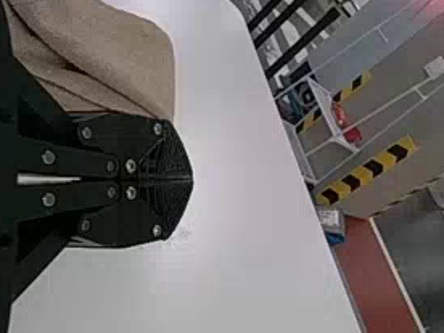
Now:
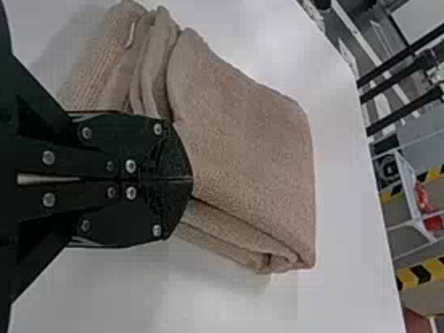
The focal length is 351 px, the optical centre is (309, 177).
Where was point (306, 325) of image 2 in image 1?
[229, 196]
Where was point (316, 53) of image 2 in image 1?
[199, 1]
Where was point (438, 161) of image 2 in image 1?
[347, 79]
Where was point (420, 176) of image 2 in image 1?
[335, 96]
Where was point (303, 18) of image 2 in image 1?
out of view
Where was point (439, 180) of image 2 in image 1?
[351, 96]
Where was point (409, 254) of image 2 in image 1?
[338, 169]
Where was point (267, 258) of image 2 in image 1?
hidden
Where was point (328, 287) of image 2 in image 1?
[242, 174]
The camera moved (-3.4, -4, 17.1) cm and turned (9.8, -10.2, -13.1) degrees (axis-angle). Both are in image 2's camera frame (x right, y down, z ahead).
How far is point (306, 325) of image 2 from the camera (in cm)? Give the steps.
Same point in image 1: (229, 196)
Lens distortion: small
Corrected for the turn = (229, 196) rotated by (-9.8, 10.2, 13.1) degrees = (282, 244)
Shift in y = 244 - 325 = -81 px
Pixels from centre = 244 - 177 = 67 px
Depth = (focal length × move down - pixels from centre × move ahead) / shift = (351 × (-4) - 67 × 17.1) / (-81) = (-1404 - 1145.7) / (-81) = -2549.7 / (-81) = 31.5 cm
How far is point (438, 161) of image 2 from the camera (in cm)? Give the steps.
Same point in image 1: (347, 79)
Lens distortion: small
Corrected for the turn = (347, 79) rotated by (-9.8, 10.2, 13.1) degrees = (425, 157)
Shift in x = 425 - 438 = -13 px
Pixels from centre = 425 - 309 = 116 px
Depth = (focal length × move right - pixels from centre × move ahead) / shift = (351 × (-3.4) - 116 × 17.1) / (-13) = (-1193.4 - 1983.6) / (-13) = -3177 / (-13) = 244.4 cm
